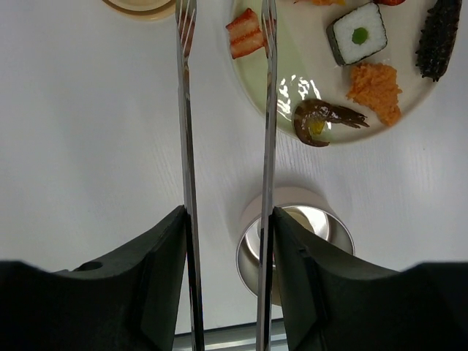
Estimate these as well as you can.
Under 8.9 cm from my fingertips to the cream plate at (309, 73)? no
